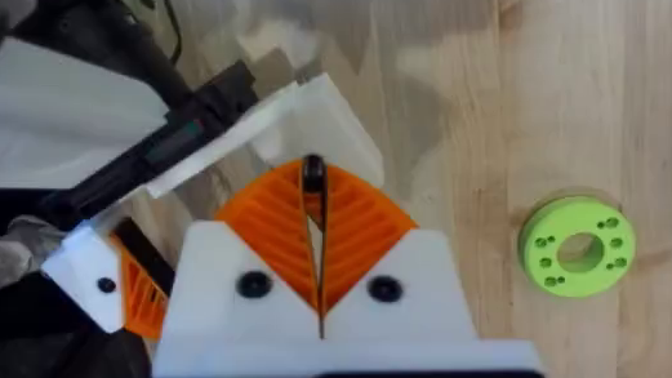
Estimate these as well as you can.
Question: Estimate the camera's range to point column 108, row 111. Answer in a sentence.
Answer: Point column 108, row 111 appears at a camera distance of 161 mm.

Question: Who is nearer to the camera, point column 195, row 115 or point column 36, row 75? Answer in a sentence.
Answer: Of point column 195, row 115 and point column 36, row 75, nearest the camera position is point column 36, row 75.

Question: What's the spatial distance between point column 36, row 75 and point column 148, row 5? Answer in a sentence.
Answer: A string stretched from point column 36, row 75 to point column 148, row 5 would measure 247 mm.

Question: How far off is point column 372, row 19 from whoever took this picture? Answer in a sentence.
Answer: Point column 372, row 19 lies at roughly 355 mm from the camera.

Question: Please report the distance between the lens and point column 439, row 115. Answer in a sentence.
Answer: From the look of it, point column 439, row 115 is 382 mm from the camera.

